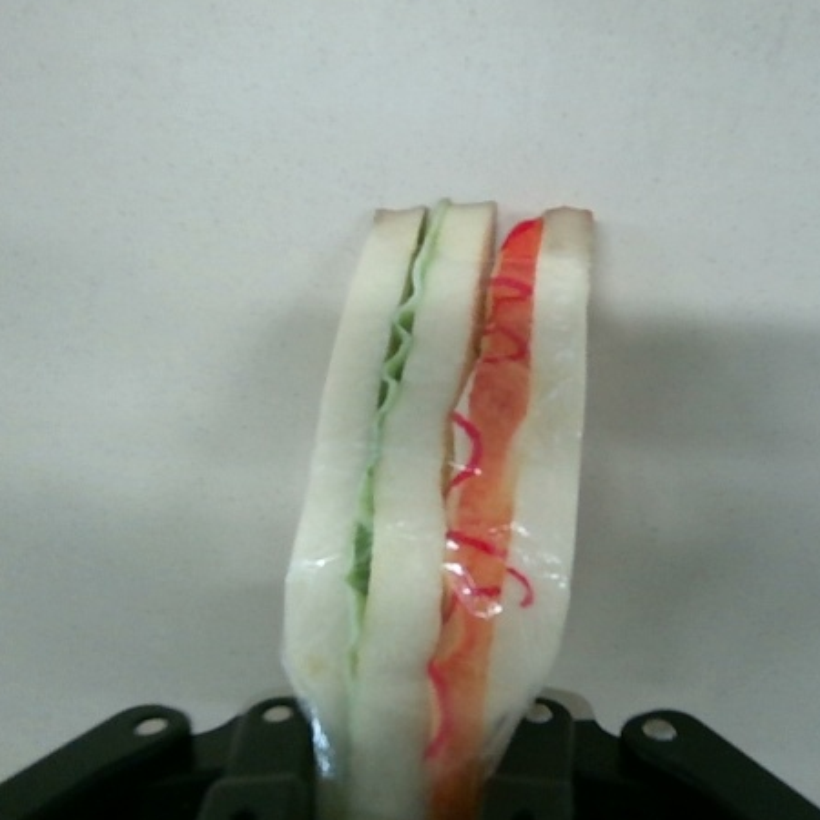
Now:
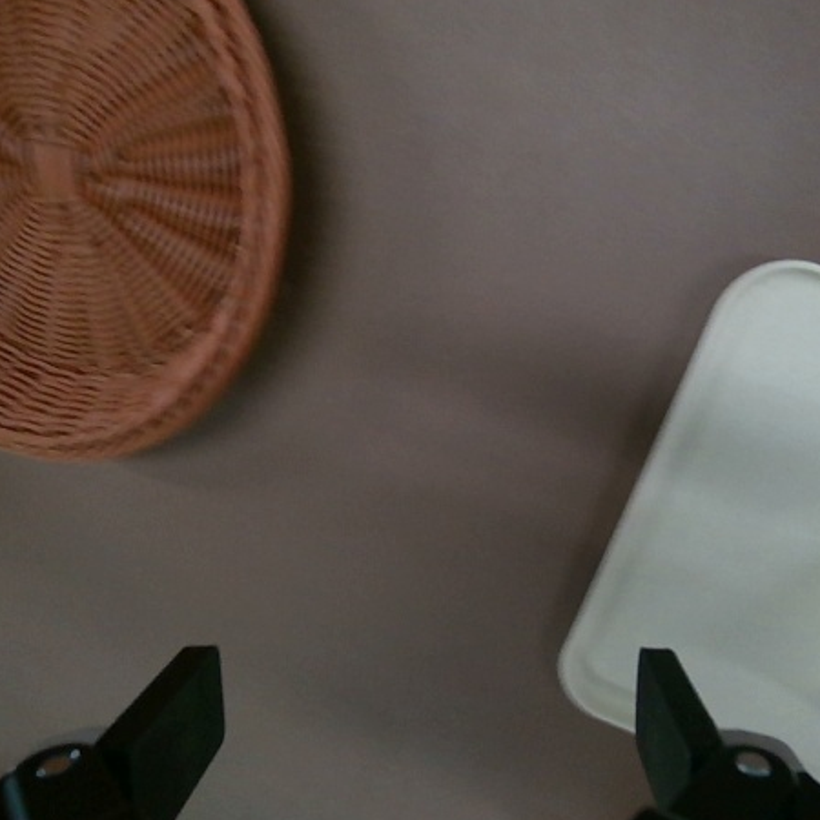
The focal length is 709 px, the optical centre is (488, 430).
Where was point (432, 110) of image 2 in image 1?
out of view
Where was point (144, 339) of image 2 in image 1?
out of view
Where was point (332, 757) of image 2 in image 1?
out of view
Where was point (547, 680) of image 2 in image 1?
out of view
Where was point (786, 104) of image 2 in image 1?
out of view
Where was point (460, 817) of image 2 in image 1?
out of view
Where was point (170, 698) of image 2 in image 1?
on the gripper
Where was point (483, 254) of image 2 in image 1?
out of view
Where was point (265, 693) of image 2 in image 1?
out of view
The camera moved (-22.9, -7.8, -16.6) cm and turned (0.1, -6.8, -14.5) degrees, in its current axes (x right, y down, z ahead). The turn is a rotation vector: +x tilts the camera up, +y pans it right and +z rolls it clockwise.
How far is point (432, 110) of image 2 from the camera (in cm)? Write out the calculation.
Match in image 1: out of view, so can't triangulate
Depth by eye ≈ 34.1 cm
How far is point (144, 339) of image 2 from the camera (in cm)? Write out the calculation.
Match in image 1: out of view, so can't triangulate
Depth by eye ≈ 38.7 cm
